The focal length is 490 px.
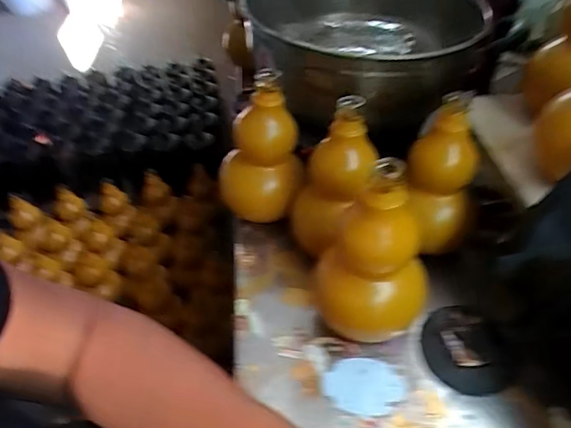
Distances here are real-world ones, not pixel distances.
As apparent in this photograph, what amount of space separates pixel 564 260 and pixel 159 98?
1.280 m

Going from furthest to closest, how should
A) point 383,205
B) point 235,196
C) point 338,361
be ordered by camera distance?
point 235,196, point 338,361, point 383,205

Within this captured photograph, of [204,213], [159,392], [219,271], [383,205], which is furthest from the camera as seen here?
[204,213]

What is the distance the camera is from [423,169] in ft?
1.633

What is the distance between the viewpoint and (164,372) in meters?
0.326

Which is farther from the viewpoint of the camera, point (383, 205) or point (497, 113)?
point (497, 113)

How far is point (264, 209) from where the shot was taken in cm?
58.0

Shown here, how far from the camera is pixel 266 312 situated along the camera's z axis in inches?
19.21

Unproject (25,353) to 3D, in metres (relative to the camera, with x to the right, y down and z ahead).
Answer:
(-0.164, 0.088, 0.308)

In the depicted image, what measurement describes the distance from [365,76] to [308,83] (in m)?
0.077

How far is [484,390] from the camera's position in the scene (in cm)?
42.9

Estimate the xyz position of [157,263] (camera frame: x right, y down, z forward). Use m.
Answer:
(-0.289, 0.113, 1.105)

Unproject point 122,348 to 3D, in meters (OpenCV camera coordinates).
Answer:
(-0.113, 0.093, 0.340)

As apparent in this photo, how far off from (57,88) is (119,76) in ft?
0.613

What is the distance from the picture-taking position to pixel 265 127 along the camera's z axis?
0.518 metres

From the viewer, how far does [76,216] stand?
114.0 centimetres

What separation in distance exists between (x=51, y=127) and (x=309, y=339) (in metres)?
1.173

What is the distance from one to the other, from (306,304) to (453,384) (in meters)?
0.154

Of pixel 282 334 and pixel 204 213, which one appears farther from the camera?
pixel 204 213

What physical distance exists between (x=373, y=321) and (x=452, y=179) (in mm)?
169

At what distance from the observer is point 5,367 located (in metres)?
0.293

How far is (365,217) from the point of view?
383 mm

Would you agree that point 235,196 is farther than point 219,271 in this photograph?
No
